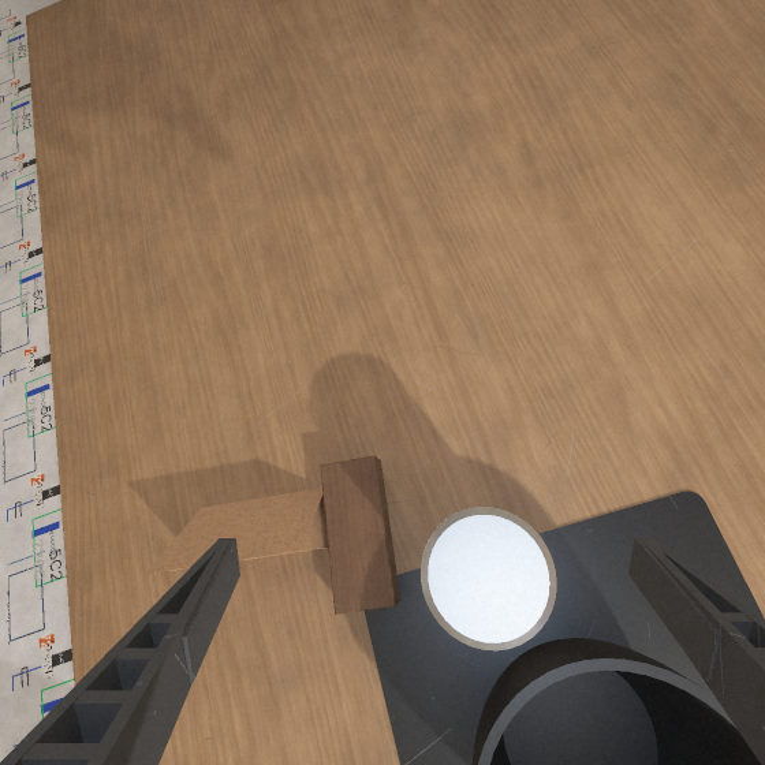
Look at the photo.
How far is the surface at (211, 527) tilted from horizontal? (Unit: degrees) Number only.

57

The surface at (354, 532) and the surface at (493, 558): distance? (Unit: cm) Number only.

13.1

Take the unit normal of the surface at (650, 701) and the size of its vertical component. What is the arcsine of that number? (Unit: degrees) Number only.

21

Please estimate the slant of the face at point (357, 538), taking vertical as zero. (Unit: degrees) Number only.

90

